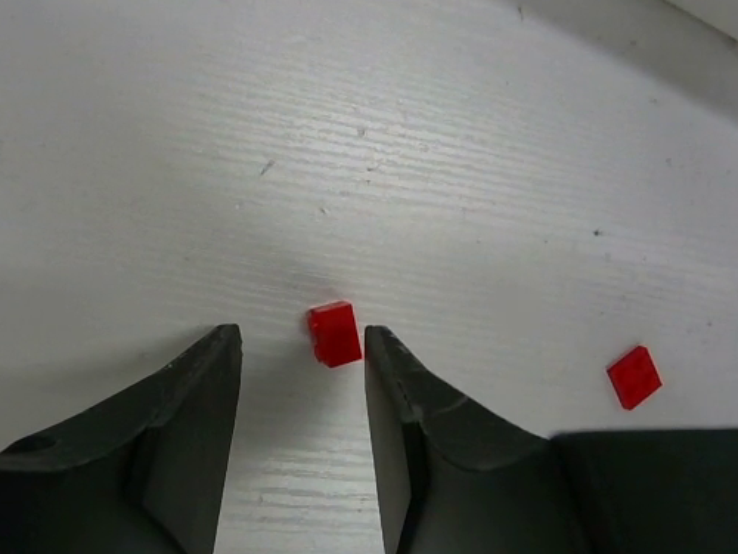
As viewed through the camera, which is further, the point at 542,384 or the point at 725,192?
the point at 725,192

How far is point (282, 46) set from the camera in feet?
0.49

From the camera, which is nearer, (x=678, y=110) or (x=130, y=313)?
(x=130, y=313)

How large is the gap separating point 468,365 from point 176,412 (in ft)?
0.36

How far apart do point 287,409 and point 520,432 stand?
0.09 m

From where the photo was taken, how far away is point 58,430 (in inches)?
3.09

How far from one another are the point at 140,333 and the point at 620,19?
0.575ft

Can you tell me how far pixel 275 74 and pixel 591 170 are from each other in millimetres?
105

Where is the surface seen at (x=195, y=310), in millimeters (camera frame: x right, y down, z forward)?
(-45, 9, 147)

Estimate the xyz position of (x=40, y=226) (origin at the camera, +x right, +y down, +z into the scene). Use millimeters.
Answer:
(-79, -12, 133)

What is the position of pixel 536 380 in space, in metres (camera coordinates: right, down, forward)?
(0.053, 0.033, 0.187)

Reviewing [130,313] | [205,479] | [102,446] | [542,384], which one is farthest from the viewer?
[542,384]

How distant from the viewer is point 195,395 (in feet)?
0.32

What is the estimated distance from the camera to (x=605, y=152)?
0.19 metres

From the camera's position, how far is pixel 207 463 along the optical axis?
103 mm

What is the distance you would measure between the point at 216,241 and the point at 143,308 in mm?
25

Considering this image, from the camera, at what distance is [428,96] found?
0.547ft

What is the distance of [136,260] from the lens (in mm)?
141

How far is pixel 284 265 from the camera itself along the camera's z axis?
0.508ft

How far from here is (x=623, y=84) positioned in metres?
0.19

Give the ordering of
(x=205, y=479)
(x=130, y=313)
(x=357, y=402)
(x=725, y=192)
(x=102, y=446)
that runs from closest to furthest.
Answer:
(x=102, y=446) → (x=205, y=479) → (x=130, y=313) → (x=357, y=402) → (x=725, y=192)

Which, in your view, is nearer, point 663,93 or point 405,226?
point 405,226

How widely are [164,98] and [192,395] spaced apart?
0.08m
